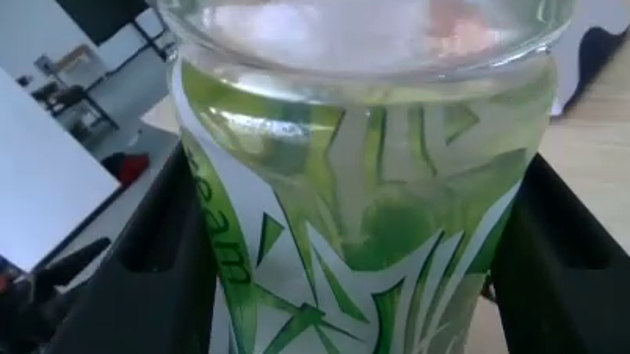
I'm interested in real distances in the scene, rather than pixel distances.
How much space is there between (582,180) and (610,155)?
24 mm

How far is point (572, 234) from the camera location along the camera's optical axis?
91 mm

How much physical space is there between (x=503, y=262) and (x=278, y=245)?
0.152ft

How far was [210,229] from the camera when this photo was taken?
9.1 centimetres

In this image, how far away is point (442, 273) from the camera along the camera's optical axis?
90mm

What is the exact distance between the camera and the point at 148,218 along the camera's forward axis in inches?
3.61

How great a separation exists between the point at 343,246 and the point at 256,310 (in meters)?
0.024

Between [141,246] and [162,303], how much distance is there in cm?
1.5

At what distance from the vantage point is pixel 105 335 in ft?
0.235

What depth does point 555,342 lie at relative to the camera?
0.079m

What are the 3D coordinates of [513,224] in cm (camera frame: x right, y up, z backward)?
(3.7, -0.9, -9.7)

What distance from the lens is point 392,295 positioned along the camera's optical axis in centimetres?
8.9

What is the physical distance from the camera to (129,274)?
0.267 ft

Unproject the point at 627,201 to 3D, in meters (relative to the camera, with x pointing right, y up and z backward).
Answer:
(0.182, -0.014, -0.299)

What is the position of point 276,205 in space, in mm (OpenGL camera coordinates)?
(-6, -4, -81)

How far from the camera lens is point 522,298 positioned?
0.303ft
